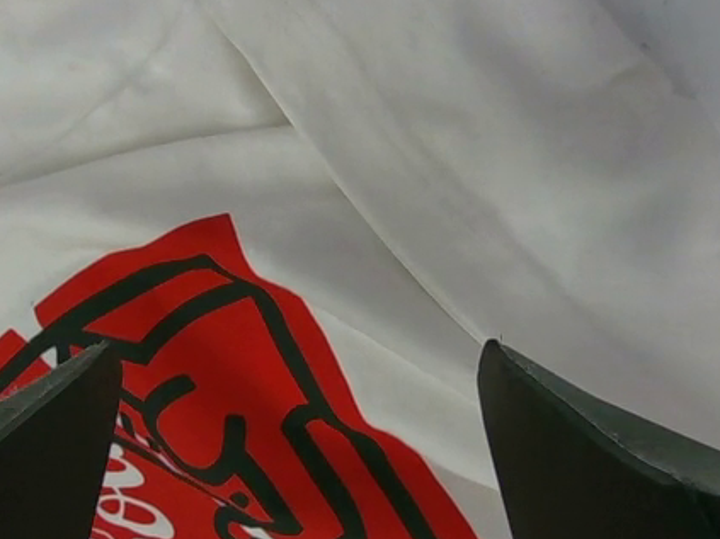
Question: depth of the surface at column 106, row 167
(in cm)
Answer: approximately 22.0 cm

Question: Pick the nearer of the surface at column 262, row 152 and the surface at column 586, row 526.
Answer: the surface at column 586, row 526

Question: please estimate depth for the surface at column 497, row 203
(in cm)
Answer: approximately 19.8 cm

Question: Please determine whether the surface at column 664, row 48 is closer to the camera than the surface at column 434, row 361. True or false?
Answer: true

